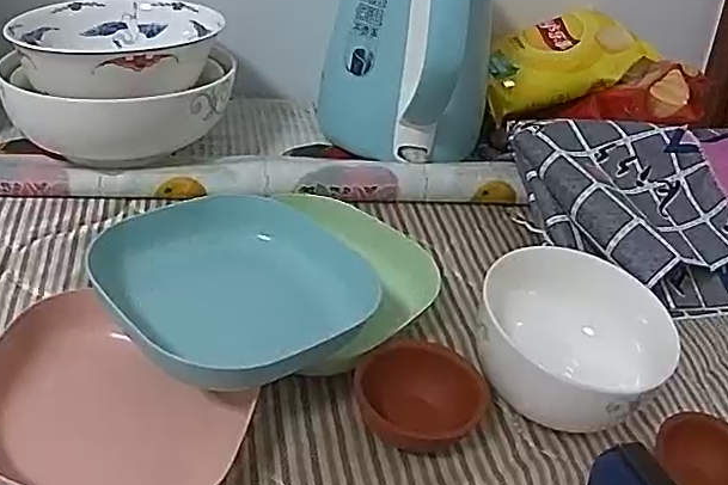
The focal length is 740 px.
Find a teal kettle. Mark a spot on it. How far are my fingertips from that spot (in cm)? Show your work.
Where the fingertips would meet: at (281, 431), depth ≈ 13.1 cm
Teal kettle: at (409, 36), depth ≈ 54.6 cm
Ahead = object depth - fingertip depth = 54.6 - 13.1 = 41.5 cm
Right of the fingertips ≈ 9.7 cm
Down from the fingertips ≈ -19.2 cm
Distance = √(ahead² + right² + down²) = √(41.5² + 9.7² + (-19.2)²) = 46.7 cm
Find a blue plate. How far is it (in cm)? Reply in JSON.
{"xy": [227, 286], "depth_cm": 41.7}
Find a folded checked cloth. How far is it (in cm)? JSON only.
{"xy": [665, 208], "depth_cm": 53.3}
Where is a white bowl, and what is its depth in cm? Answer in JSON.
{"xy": [580, 333], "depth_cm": 42.6}
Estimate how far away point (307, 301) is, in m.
0.41
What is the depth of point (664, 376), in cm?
35.1
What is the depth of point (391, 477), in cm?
35.9
